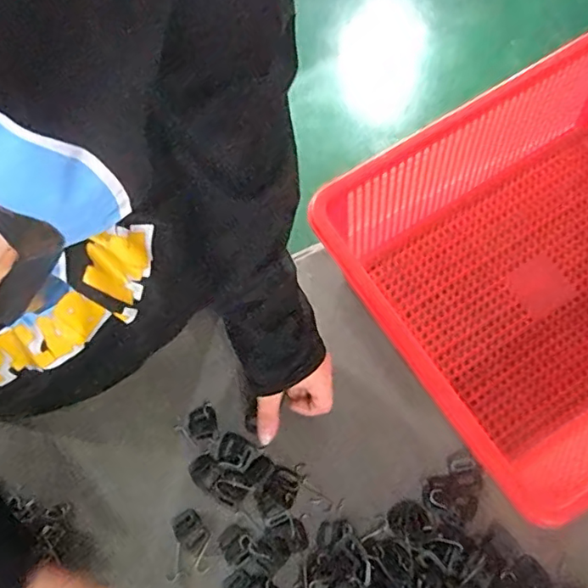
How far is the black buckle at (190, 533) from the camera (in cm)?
49.3
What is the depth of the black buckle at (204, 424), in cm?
51.9
